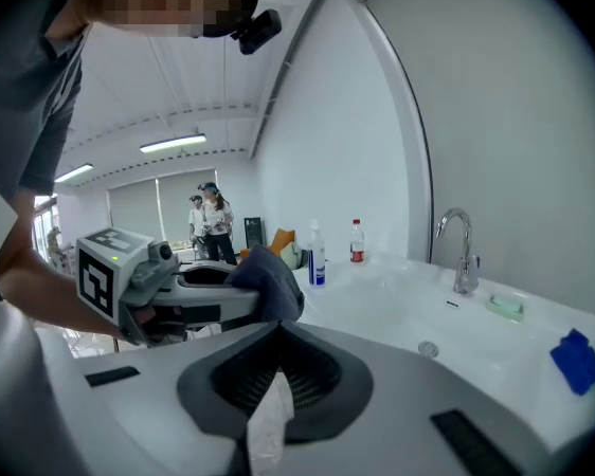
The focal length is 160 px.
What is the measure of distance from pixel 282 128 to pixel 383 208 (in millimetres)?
1760

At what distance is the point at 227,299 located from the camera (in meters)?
0.13

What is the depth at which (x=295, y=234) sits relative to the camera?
1939mm

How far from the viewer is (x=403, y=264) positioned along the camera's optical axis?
630mm

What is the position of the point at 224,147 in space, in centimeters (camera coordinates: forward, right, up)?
(342.8, -175.8, 227.3)

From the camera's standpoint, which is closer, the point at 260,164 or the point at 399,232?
the point at 399,232

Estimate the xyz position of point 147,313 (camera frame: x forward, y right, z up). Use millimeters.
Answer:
(101, -135, -69)

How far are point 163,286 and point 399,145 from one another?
87.3 centimetres

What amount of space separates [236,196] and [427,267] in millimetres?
4206

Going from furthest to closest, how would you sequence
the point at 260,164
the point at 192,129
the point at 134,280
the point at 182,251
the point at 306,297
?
the point at 182,251
the point at 260,164
the point at 192,129
the point at 306,297
the point at 134,280

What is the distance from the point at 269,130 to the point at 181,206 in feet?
10.19

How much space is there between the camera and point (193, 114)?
1808mm

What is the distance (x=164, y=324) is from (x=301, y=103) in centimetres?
180.4

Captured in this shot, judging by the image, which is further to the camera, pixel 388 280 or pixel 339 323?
pixel 388 280

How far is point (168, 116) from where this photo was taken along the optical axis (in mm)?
1657

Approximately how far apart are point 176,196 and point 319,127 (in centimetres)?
419.5

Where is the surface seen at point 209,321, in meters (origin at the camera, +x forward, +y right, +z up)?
(0.128, -0.083, -0.080)

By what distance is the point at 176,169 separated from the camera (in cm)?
331.3

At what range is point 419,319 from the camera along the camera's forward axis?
12.52 inches

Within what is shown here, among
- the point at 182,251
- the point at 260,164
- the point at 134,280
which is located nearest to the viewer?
the point at 134,280

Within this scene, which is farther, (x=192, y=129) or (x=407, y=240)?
(x=192, y=129)

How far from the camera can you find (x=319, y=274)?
551 mm

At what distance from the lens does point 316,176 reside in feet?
4.30
